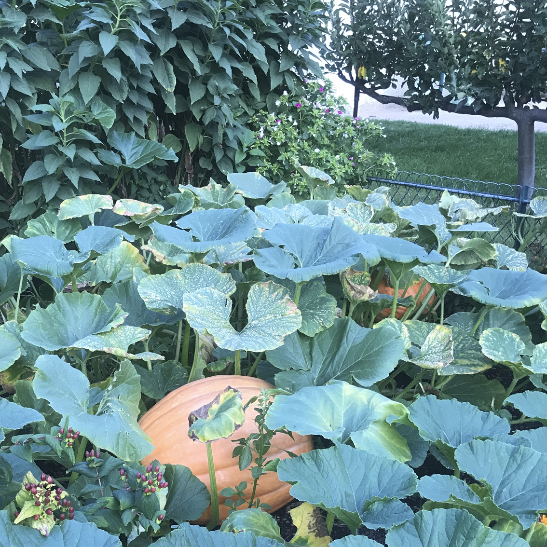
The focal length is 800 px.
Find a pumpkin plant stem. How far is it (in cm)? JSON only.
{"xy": [212, 489], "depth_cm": 202.8}
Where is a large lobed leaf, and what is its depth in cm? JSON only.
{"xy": [109, 412], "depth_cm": 193.9}
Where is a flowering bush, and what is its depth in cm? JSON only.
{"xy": [315, 139], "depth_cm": 466.8}
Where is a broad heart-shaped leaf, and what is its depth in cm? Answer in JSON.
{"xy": [342, 417], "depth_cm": 195.6}
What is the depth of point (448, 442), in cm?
186.2
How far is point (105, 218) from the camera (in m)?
3.061
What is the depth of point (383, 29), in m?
6.286
